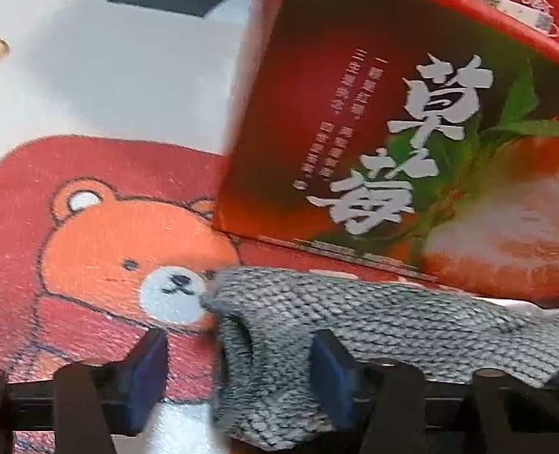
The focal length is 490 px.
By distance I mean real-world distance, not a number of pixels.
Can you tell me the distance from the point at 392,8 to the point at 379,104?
0.113 ft

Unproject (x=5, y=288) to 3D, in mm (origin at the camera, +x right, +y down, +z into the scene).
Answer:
(-101, 23, 160)

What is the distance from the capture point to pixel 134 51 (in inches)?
10.93

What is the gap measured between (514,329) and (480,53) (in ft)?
0.304

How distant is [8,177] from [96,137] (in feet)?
0.160

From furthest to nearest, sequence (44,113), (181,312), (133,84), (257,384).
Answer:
(133,84) > (44,113) > (181,312) > (257,384)

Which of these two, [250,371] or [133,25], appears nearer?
[250,371]

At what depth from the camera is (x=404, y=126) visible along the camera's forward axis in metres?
0.160

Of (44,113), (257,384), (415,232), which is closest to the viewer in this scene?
(257,384)

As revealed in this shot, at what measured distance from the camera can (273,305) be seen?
15.6 cm

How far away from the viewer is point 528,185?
0.175m

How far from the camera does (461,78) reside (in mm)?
144

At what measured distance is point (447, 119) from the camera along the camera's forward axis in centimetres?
15.6

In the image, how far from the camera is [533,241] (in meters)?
0.199

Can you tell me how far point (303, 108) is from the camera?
0.517 ft

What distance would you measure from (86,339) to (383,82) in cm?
13.3

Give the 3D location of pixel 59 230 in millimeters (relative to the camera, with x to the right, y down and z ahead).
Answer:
(-89, 2, 184)

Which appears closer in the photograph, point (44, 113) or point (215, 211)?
point (215, 211)

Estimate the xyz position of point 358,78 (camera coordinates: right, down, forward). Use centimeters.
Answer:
(2.5, -4.6, 14.8)

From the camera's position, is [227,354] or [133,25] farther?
[133,25]

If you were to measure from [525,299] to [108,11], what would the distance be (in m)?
0.318

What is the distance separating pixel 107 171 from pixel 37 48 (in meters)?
0.114

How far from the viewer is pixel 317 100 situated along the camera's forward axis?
15.5 centimetres
